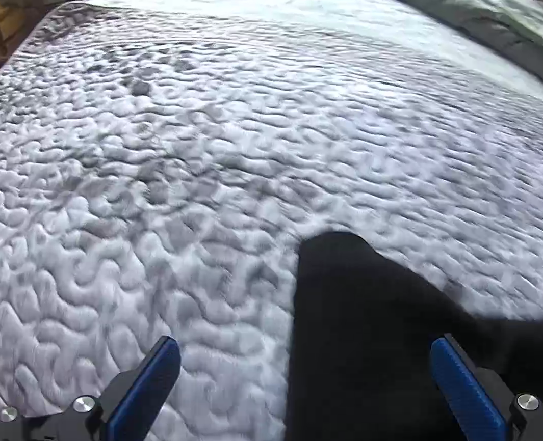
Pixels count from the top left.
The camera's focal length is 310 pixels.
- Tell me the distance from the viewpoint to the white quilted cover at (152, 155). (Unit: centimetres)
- 23.6 cm.
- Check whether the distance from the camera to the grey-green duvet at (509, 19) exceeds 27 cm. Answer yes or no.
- Yes.
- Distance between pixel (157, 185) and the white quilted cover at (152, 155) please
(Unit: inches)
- 1.3 in.
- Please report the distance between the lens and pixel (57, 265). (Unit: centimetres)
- 17.4 cm.
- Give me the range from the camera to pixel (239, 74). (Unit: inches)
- 12.7 in.
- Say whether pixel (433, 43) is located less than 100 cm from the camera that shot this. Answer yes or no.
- Yes.
